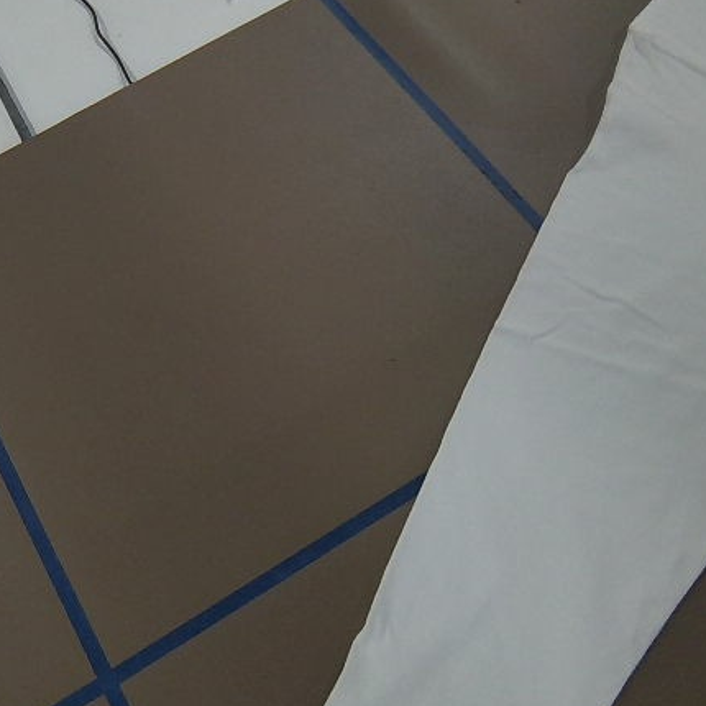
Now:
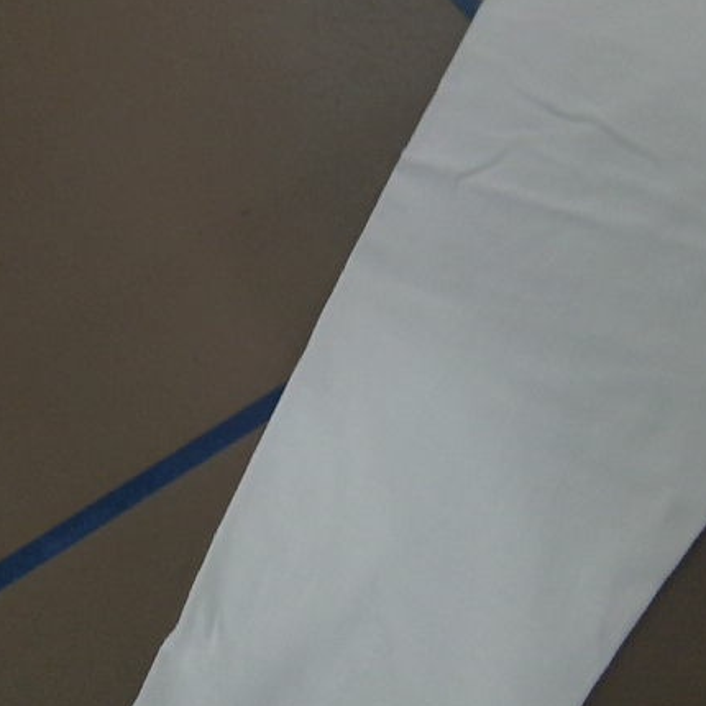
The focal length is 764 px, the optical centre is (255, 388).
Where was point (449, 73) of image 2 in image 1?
[525, 268]
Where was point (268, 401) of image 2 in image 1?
[415, 484]
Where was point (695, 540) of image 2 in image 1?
[695, 578]
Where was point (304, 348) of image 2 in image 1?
[436, 450]
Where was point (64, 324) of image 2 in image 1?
[279, 432]
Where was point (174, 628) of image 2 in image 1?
[361, 629]
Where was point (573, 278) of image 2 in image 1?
[612, 407]
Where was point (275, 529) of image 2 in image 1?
[423, 567]
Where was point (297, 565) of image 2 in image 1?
[439, 590]
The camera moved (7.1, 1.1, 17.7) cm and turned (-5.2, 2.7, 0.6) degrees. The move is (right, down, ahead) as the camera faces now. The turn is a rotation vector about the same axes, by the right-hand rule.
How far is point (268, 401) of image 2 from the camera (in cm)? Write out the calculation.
In image 1: (415, 484)
Lens distortion: small
Without the rotation = (415, 484) rotated by (5.2, -2.7, -0.6) degrees = (377, 412)
Parallax in x = 377 - 268 = 109 px
Pixels from centre = 377 - 255 = 122 px
Depth = (focal length * move right - pixels from centre * move ahead) / parallax = (764 * 7.1 - 122 * 17.7) / 109 = (5424.4 - 2159.4) / 109 = 3265 / 109 = 30.0 cm
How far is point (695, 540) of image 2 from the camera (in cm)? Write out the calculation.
In image 1: (695, 578)
Lens distortion: small
Without the rotation = (695, 578) rotated by (5.2, -2.7, -0.6) degrees = (643, 498)
Parallax in x = 643 - 695 = -52 px
Pixels from centre = 643 - 255 = 388 px
Depth = (focal length * move right - pixels from centre * move ahead) / parallax = (764 * 7.1 - 388 * 17.7) / (-52) = (5424.4 - 6867.6) / (-52) = -1443.2 / (-52) = 27.8 cm
